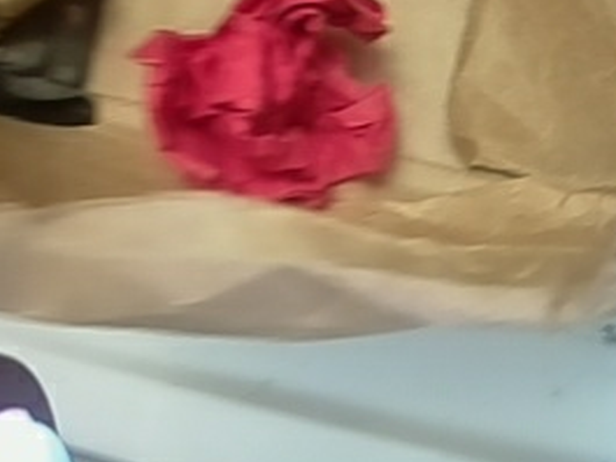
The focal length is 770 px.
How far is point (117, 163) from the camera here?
0.200 meters

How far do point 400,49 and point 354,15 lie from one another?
28 mm

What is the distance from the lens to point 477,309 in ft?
0.253

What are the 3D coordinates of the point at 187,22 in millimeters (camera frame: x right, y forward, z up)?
(-33, 207, 57)

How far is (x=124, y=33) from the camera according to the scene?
0.209m

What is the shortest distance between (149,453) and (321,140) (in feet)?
0.333

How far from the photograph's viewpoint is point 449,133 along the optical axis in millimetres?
198

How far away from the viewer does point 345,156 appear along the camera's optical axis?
0.189 m

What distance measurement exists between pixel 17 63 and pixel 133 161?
0.042 metres

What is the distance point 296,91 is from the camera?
0.166 m

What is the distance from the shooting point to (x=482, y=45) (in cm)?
18.8

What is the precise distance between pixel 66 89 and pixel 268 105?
0.241 ft

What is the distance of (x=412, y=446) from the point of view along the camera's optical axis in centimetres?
20.7

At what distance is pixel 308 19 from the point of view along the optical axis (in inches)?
6.67

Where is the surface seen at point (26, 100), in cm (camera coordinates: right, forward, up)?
(-7.6, 20.3, 3.4)

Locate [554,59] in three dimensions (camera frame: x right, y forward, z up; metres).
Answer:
(0.062, 0.188, 0.043)
